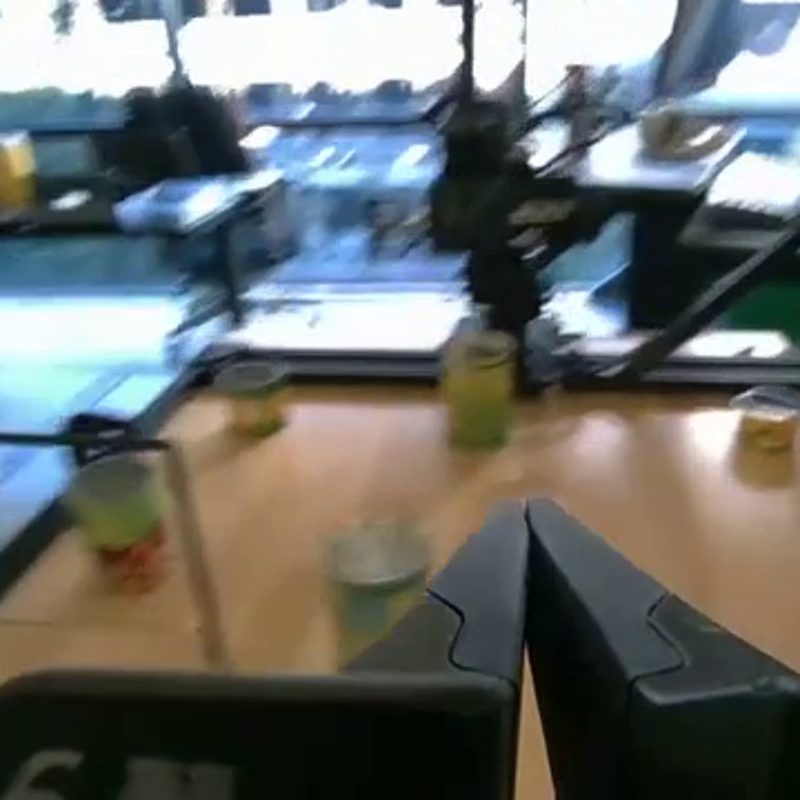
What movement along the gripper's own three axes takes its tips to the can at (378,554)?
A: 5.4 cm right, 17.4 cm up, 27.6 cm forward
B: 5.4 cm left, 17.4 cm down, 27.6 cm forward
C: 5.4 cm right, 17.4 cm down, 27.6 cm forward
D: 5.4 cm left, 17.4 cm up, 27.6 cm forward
B
